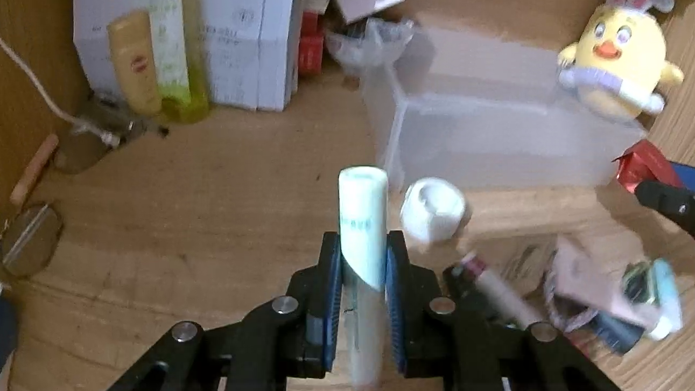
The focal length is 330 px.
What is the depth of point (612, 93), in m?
0.343
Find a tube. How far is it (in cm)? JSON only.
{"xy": [363, 188], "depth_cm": 9.8}
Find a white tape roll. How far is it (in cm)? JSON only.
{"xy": [423, 217], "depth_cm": 20.0}
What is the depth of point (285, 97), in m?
0.303
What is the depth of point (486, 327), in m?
0.066
